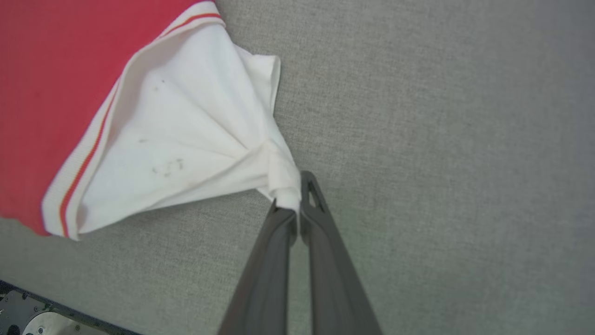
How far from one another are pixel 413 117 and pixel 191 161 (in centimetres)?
15.5

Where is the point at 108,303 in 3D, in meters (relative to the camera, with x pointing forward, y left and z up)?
(0.153, 0.133, -0.098)

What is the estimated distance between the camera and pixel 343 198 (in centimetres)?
15.8

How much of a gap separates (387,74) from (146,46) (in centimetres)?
16.4

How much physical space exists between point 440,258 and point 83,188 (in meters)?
0.245

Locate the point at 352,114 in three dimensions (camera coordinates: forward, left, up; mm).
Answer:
(164, -40, 36)

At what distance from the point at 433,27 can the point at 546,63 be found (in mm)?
105

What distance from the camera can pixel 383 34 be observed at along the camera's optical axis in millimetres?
166

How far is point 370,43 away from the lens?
0.165 m

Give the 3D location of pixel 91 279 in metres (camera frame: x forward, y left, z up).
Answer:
(0.149, 0.141, -0.079)

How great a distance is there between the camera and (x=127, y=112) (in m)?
0.144

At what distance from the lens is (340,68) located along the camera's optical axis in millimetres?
164

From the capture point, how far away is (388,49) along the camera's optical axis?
165 millimetres

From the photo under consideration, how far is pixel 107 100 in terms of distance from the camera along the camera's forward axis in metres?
0.144

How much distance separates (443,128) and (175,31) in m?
0.194

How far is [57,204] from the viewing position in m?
0.141

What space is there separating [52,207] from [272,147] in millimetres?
151

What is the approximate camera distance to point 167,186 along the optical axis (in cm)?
14.3
